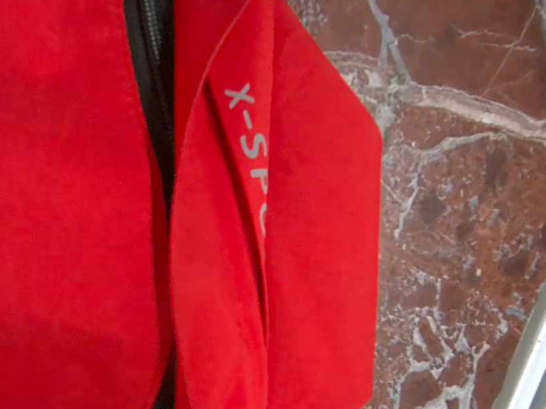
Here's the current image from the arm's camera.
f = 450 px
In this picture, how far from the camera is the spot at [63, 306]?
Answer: 11.7 centimetres
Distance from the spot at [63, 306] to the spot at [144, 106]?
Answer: 5.7 centimetres
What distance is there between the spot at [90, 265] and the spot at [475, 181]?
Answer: 13.7 centimetres
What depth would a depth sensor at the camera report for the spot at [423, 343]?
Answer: 17.6 centimetres
